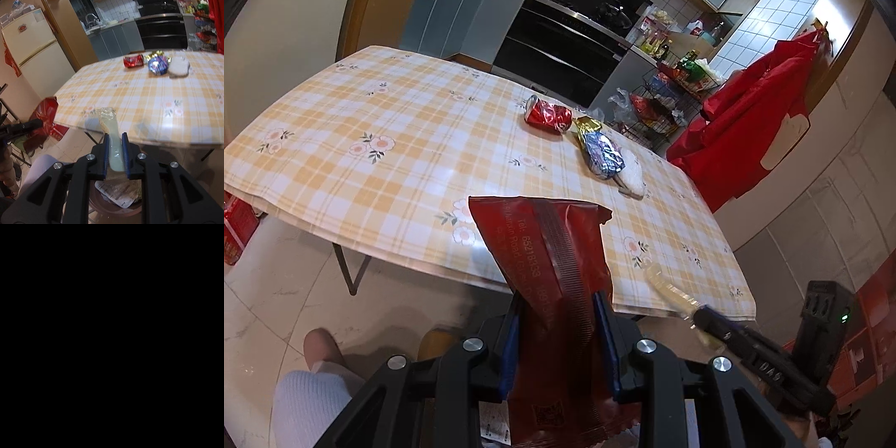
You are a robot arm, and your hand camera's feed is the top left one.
Q: Compute the depth of the red wrapper @ 46,110 in camera coordinates.
A: 182 mm
Q: Pixel 108,58 vs the cream fridge @ 34,48, which is nearer the lens?
A: The cream fridge @ 34,48
Q: Pixel 188,71 is less than 690 mm from camera, true? True or false?
A: True
Q: How far apart are the cream fridge @ 34,48 and the red wrapper @ 46,110 in real space, point to point?
A: 926 mm
Q: For this image, determine the depth of pixel 26,92.
A: 710 mm
